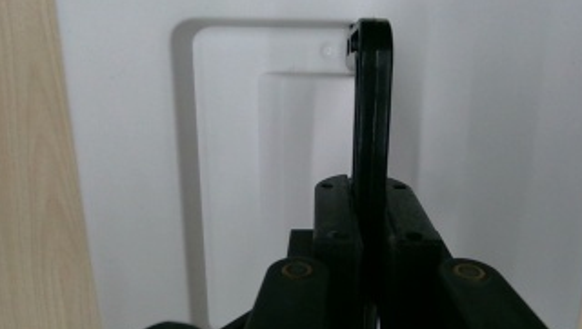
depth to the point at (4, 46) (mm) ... 269
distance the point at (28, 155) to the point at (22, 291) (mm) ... 103
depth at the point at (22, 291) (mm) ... 300
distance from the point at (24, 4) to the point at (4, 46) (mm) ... 30
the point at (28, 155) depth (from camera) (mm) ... 282
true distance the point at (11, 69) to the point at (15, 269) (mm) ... 141
